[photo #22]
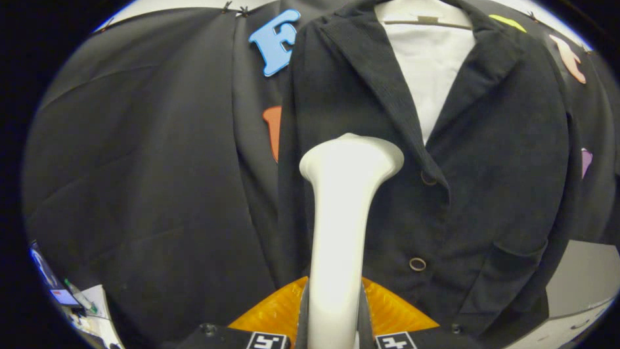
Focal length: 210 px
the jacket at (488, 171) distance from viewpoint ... 15.6 centimetres
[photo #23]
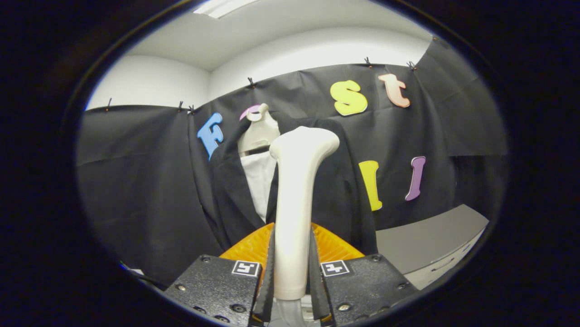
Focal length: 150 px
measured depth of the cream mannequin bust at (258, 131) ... 35.8 centimetres
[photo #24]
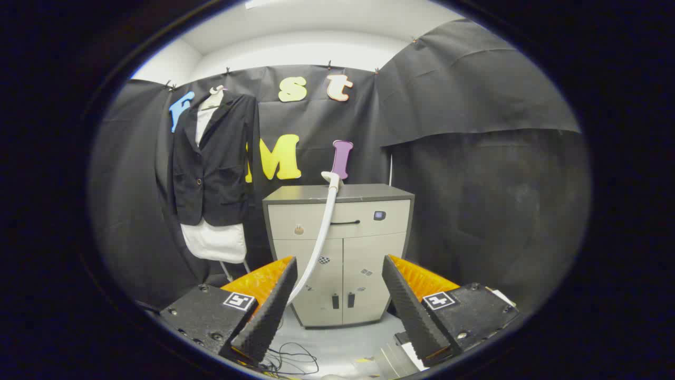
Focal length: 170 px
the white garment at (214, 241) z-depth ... 51.0 centimetres
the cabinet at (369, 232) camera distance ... 57.1 centimetres
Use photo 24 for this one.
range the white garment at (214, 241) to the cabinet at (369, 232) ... 62.0 centimetres
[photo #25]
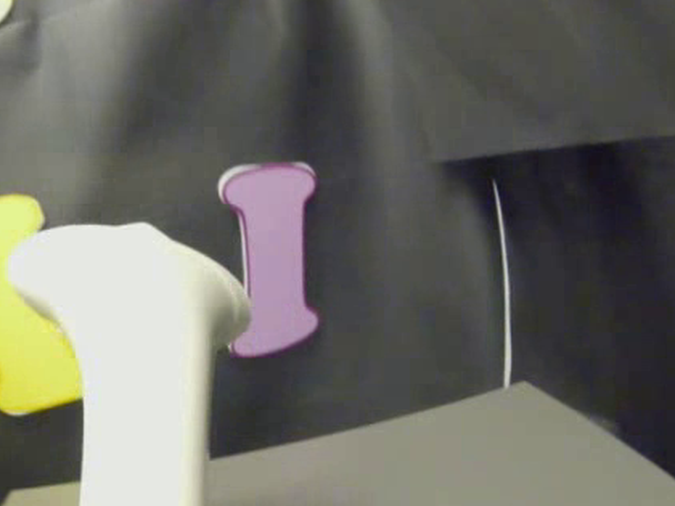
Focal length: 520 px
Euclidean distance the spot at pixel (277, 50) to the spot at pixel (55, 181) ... 35.6 centimetres
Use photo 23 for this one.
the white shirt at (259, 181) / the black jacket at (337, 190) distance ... 18.0 centimetres
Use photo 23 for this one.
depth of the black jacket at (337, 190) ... 29.4 centimetres
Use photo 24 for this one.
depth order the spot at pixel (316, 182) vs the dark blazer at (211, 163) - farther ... The spot at pixel (316, 182)
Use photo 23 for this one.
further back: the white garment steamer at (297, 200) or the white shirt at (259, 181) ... The white shirt
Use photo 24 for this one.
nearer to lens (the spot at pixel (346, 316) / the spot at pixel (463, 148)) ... The spot at pixel (463, 148)
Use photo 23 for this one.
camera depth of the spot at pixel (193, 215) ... 80.5 centimetres
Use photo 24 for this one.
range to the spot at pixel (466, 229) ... 53.6 centimetres
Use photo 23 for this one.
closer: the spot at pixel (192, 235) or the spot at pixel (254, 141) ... The spot at pixel (254, 141)
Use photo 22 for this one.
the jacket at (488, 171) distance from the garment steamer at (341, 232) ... 17.0 centimetres
